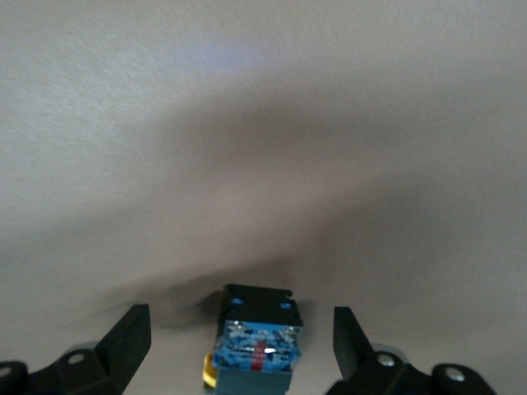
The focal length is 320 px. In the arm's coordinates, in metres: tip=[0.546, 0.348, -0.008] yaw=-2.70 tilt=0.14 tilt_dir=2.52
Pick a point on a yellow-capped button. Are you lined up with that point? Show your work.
Yellow-capped button: pixel (255, 341)
Where the gripper would land: (244, 314)
Offset right in the image: about 0.005 m
Offset up in the image: about 0.008 m (measured in the arm's xy plane; from this camera angle, the point appears below the landing spot)
Image right, in the arm's axes = (cos(yaw), sin(yaw)) = (cos(-2.70), sin(-2.70)) = (-0.904, -0.427)
Image up, in the arm's axes = (-sin(yaw), cos(yaw)) = (0.427, -0.904)
Move = offset right * image right + offset up * image up = 0.005 * (-0.904, -0.427) + 0.008 * (0.427, -0.904) = (-0.001, -0.009) m
Target = tip + move = (0.546, 0.348) + (-0.001, -0.009) = (0.545, 0.339) m
Length of the move = sqrt((-0.001)^2 + (-0.009)^2) = 0.009 m
Lined up (within 0.02 m)? 0.009 < 0.02, so yes
